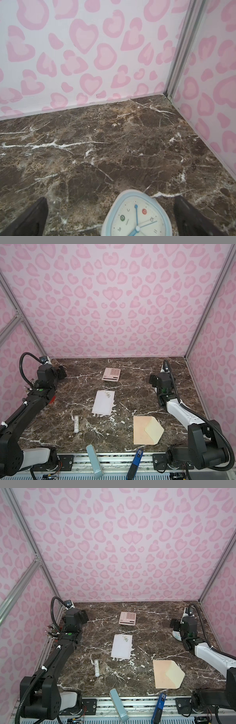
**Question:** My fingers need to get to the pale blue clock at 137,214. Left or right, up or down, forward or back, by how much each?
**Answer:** right: 1.7 inches, down: 5.2 inches and forward: 2.3 inches

